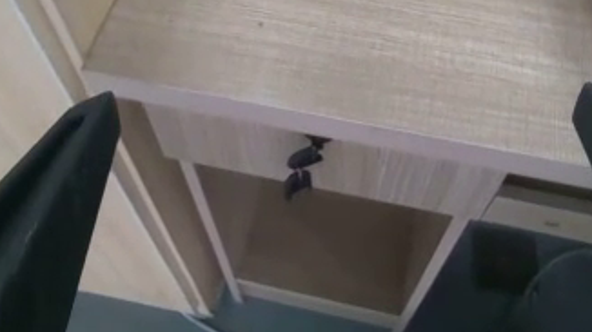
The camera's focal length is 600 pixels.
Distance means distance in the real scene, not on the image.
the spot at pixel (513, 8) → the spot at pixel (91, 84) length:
33 centimetres
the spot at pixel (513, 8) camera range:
45 centimetres
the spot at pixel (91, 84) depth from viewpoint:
44 centimetres
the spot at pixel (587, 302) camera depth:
107 centimetres
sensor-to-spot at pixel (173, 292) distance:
90 centimetres
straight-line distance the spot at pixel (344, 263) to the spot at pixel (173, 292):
27 centimetres
